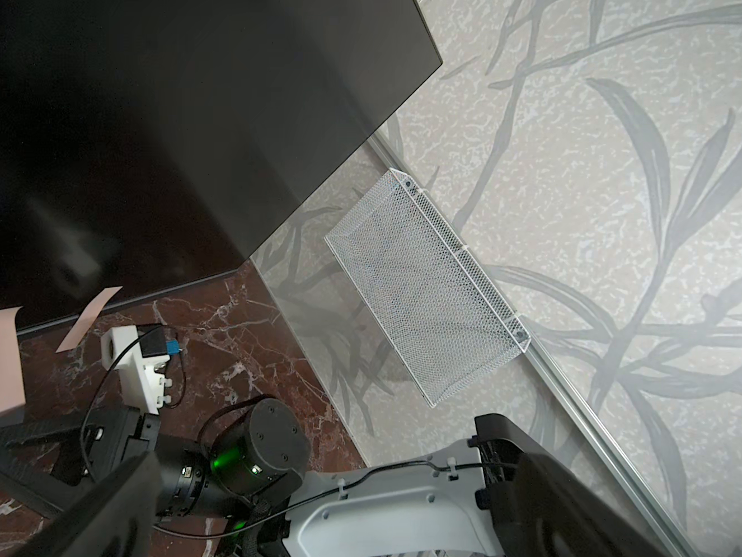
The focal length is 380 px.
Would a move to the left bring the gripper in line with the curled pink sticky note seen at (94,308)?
Yep.
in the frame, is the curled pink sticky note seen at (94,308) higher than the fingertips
Yep.
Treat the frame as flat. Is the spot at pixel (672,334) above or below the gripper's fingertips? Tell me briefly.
The spot at pixel (672,334) appears above the gripper's fingertips in the frame.
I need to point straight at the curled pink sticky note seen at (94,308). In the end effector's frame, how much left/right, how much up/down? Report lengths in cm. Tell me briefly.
Go 21.5 cm to the left and 9.8 cm down.
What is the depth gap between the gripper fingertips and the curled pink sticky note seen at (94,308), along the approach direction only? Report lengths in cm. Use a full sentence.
The along-axis distance from the fingertips to the curled pink sticky note seen at (94,308) works out to 21.8 cm.
